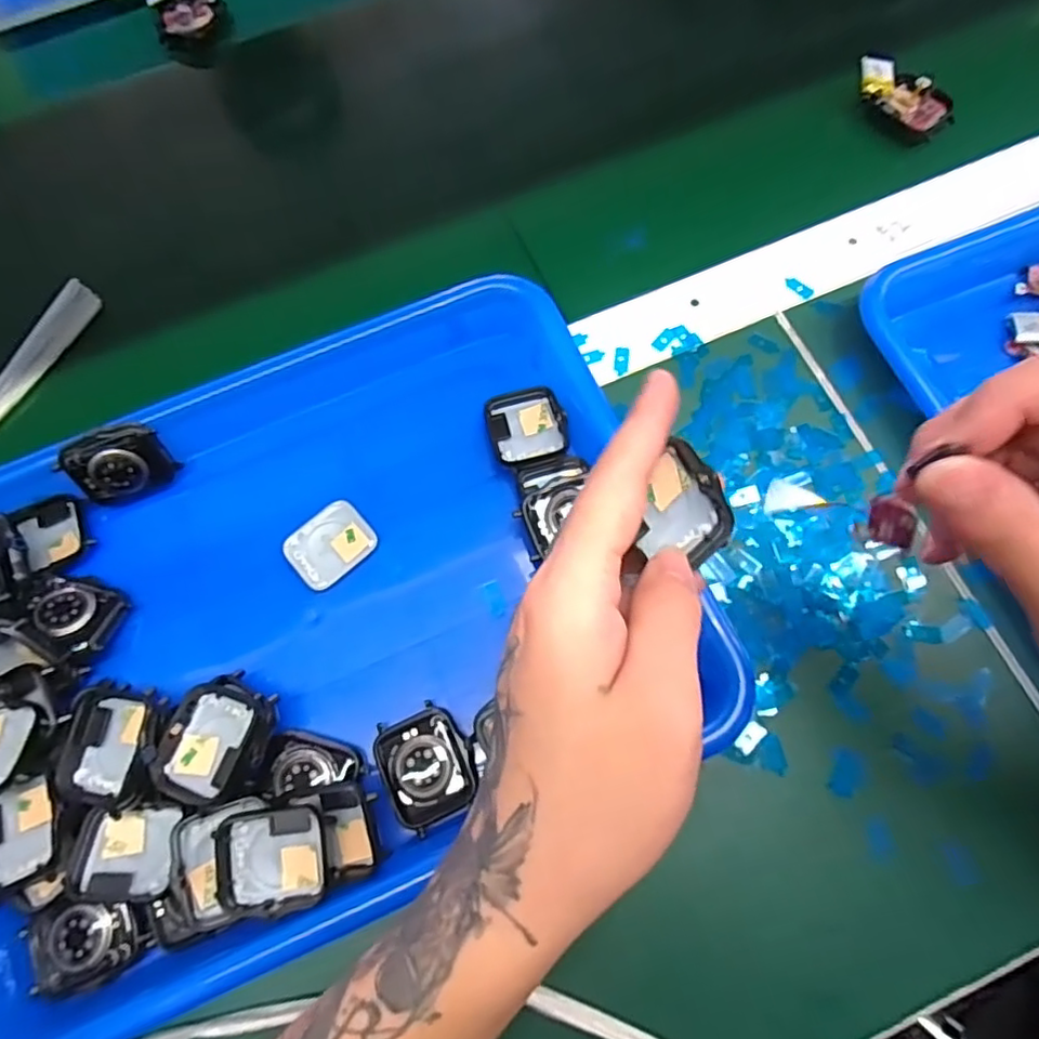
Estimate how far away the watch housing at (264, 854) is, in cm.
26.2
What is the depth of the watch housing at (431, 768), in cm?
28.2
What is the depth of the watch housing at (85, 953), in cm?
26.3
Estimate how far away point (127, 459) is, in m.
0.311
